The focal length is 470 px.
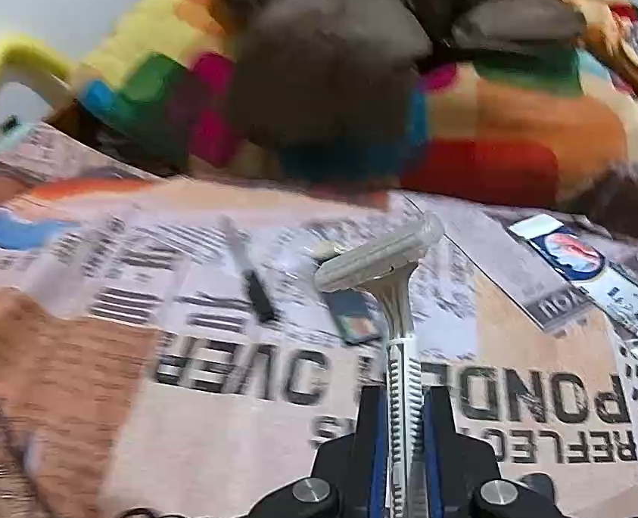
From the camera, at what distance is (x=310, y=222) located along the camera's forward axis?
1.309 ft

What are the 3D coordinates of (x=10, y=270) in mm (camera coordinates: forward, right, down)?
(340, -272, 5)

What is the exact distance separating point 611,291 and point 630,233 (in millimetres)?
149

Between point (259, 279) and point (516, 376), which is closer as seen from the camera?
point (516, 376)

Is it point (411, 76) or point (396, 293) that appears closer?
point (396, 293)

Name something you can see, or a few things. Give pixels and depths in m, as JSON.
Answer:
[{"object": "small dark card", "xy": [353, 318], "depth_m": 0.319}, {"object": "black pen", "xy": [253, 281], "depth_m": 0.348}, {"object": "pale disposable razor", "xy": [399, 327], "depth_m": 0.131}, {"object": "tube", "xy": [588, 273], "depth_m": 0.349}, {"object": "newspaper-print bedspread", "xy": [225, 441], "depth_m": 0.256}, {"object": "brown jacket", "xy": [346, 31], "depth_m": 0.367}]

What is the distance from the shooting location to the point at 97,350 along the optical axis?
0.30 metres

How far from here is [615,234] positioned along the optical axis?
405mm

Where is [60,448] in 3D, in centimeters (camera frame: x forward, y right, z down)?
(24.6, -17.2, 11.5)

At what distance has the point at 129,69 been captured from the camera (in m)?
0.63

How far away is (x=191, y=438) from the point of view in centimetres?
25.7

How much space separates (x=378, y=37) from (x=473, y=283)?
0.22 meters

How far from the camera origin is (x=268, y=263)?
14.45 inches

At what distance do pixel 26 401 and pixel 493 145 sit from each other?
496mm

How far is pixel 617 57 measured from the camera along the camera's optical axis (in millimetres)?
547

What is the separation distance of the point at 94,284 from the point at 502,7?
0.53 m

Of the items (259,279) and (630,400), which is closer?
(630,400)

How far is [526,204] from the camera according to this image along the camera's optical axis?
47.0 cm
